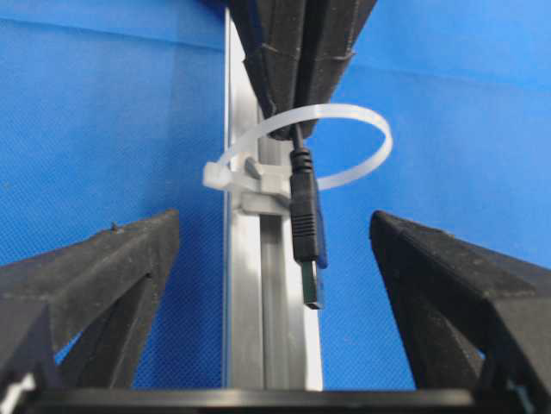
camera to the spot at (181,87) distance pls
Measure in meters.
0.250 m
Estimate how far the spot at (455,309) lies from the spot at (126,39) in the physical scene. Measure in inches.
8.4 in
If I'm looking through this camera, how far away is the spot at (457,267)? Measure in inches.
3.9 in
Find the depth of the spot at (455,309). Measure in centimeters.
9.6 cm
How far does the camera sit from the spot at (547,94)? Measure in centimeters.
29.8 cm
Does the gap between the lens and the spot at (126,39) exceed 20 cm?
Yep
